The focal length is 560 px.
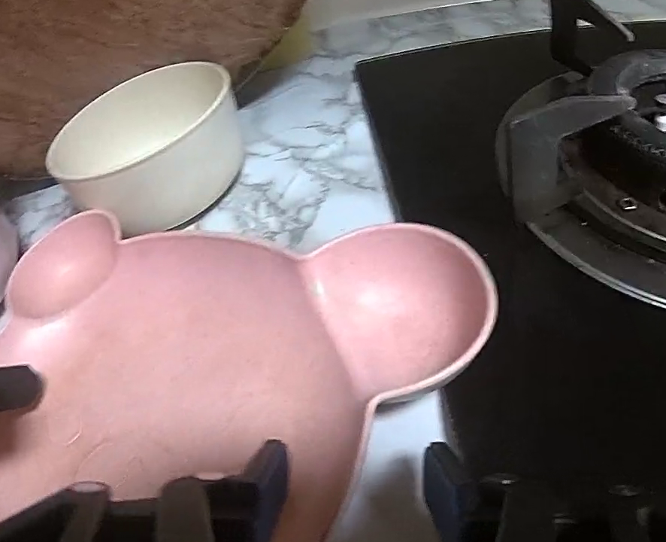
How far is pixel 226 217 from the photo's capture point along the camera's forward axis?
0.305 metres

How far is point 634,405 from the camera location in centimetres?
17.3

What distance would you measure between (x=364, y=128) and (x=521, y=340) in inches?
7.13

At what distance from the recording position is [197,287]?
9.52 inches

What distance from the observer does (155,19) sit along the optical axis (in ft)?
1.018

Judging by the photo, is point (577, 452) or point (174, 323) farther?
point (174, 323)

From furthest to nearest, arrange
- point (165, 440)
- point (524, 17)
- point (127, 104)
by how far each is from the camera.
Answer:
point (524, 17), point (127, 104), point (165, 440)

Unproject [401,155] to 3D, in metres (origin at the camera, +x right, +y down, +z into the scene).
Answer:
(0.037, -0.063, 0.300)

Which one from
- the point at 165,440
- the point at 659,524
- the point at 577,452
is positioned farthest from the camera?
the point at 165,440

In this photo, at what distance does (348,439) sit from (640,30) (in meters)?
0.384

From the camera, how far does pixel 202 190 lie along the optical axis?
0.294 m

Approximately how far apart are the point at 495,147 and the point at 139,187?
185mm

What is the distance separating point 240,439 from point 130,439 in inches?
2.05

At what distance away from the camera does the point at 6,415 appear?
0.223 m

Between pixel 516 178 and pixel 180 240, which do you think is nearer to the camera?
pixel 516 178

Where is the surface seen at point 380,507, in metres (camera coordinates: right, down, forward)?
(0.016, 0.079, 0.176)

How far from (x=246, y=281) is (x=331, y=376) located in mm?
57

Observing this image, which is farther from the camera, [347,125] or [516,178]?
[347,125]

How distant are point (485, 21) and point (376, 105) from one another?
15.2 centimetres

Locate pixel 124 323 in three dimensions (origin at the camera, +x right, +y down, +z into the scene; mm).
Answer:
(-99, 23, 252)

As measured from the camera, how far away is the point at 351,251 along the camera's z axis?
0.691ft

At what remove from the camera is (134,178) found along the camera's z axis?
0.871 feet

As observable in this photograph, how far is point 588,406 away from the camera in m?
0.178
